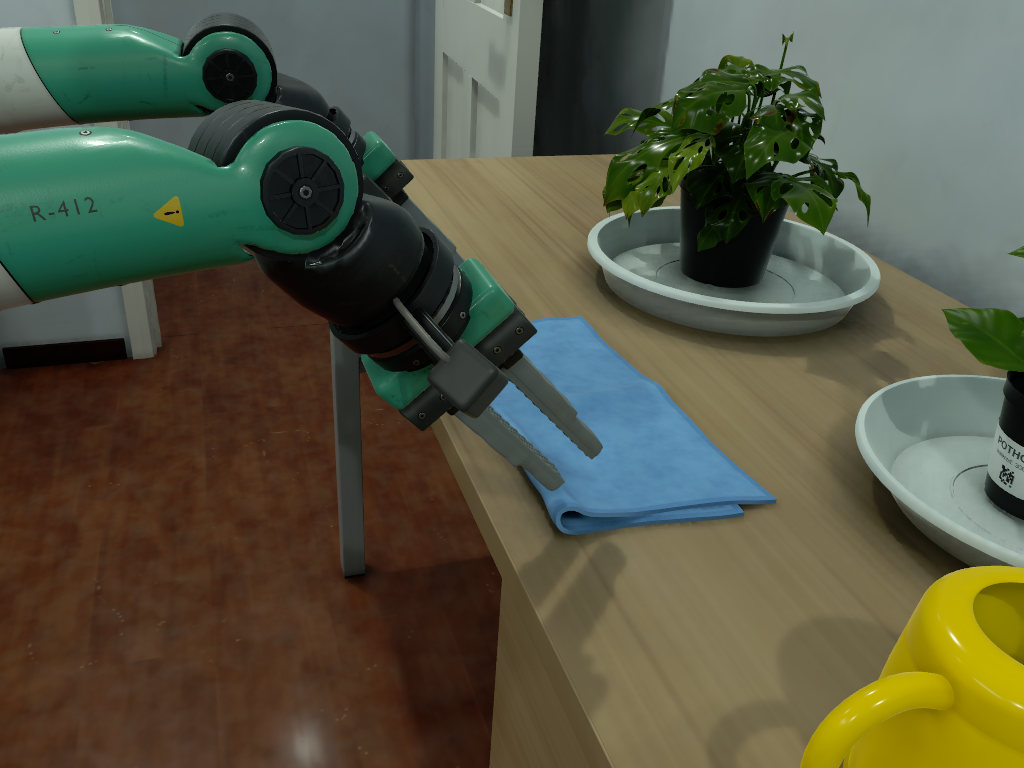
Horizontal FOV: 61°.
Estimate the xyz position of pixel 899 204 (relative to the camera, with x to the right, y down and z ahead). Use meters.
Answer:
(0.466, -0.216, 1.055)

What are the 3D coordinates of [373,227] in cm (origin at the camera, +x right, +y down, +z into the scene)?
(-6.0, -6.8, 37.9)

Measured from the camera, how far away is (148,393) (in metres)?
2.138

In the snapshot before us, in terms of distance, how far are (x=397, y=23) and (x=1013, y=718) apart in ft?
10.943

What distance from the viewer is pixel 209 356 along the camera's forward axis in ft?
7.623

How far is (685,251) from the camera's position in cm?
93.3

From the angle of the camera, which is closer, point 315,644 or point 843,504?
point 843,504

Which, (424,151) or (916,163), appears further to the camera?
(424,151)

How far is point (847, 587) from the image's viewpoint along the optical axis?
523 mm

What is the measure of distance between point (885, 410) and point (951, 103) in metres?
0.497

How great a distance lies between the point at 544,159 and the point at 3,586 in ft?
3.890

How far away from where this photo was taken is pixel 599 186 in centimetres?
125.1

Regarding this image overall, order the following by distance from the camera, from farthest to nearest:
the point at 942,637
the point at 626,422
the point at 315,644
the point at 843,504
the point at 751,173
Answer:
the point at 315,644
the point at 751,173
the point at 626,422
the point at 843,504
the point at 942,637

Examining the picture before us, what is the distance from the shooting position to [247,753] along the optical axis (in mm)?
1266

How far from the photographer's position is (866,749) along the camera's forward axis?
0.366 m

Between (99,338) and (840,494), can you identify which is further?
(99,338)

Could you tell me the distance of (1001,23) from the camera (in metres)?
0.896

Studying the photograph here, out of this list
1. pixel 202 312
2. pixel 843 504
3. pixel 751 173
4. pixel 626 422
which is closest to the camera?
pixel 843 504

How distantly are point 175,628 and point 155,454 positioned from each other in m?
0.554

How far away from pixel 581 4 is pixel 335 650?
1379 mm

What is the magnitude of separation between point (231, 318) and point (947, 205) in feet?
6.635

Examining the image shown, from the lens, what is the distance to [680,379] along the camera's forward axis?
74.5cm

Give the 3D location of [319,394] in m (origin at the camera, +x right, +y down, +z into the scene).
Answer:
(-0.479, 0.026, 2.181)
